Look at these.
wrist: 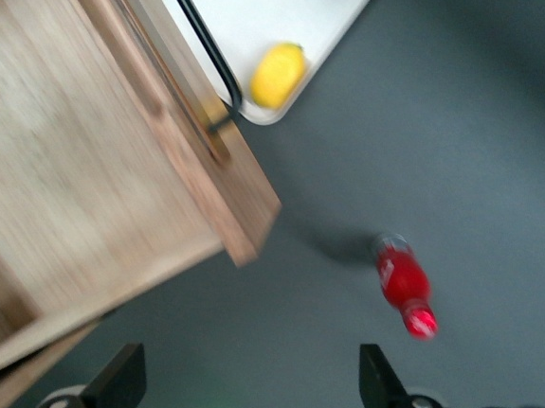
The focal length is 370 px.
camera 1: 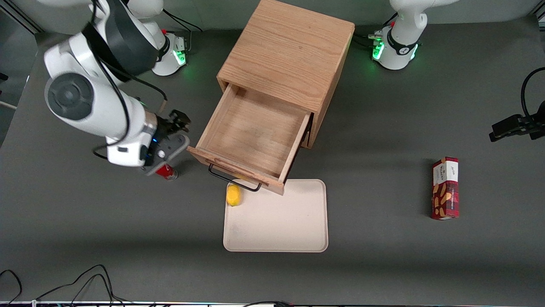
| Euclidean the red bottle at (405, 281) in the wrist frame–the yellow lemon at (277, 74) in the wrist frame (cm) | 27.5 |
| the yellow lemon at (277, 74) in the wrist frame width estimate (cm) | 5.2 |
